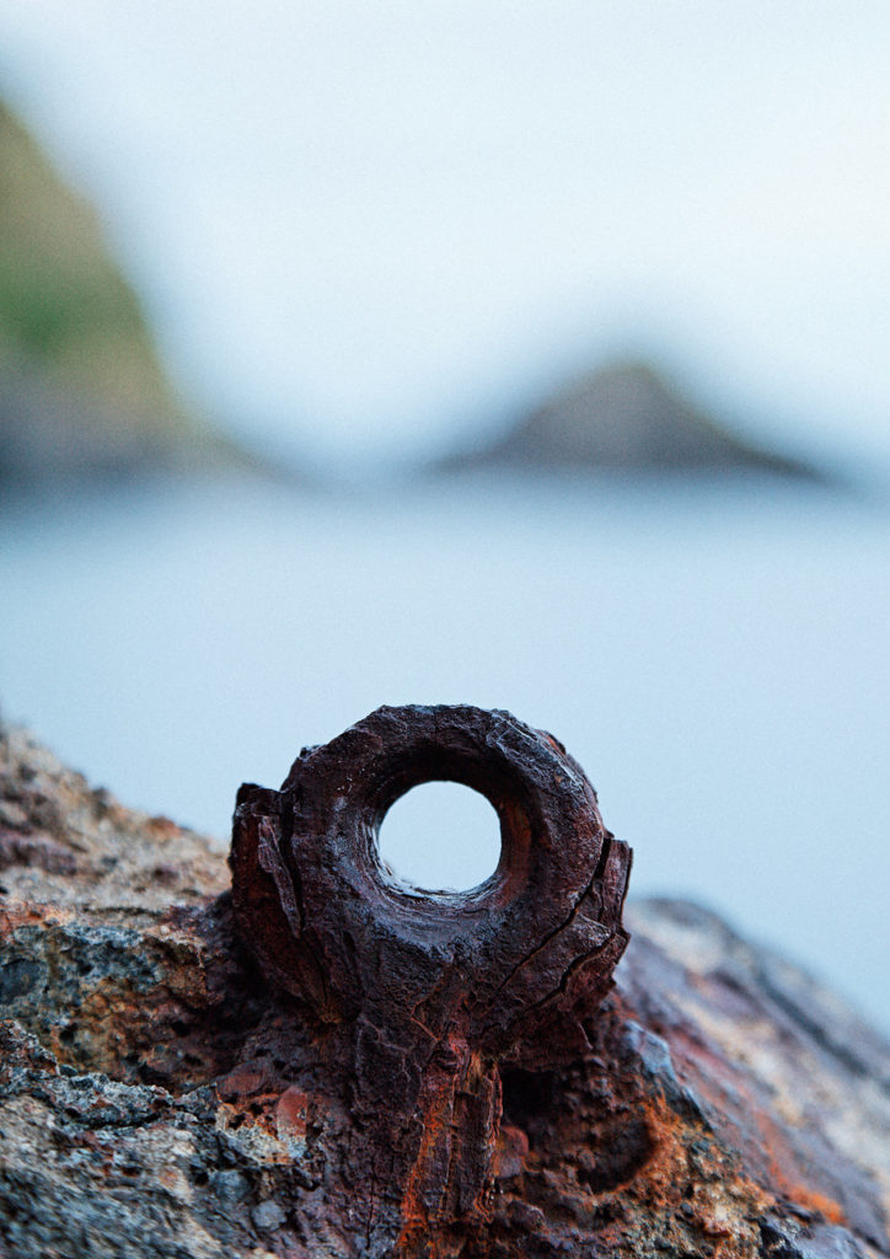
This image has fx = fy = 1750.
Operator: Give me the range from the camera to the point at 561,984.
Robot: 0.356 m
Operator: please estimate depth for the point at 92,958
Robot: 0.381 m
Operator: How far away from the viewer does the rusty metal ring at 424,932 sit?
Robot: 0.355 m
Operator: How far from the point at 161,989 is the rusty metal ring at 424,932?
Robot: 0.064 m
Operator: What is the distance between the camera and the point at 161,989?
Robot: 0.378 m
Operator: Quick one: depth of the point at 348,947?
Robot: 0.353 m
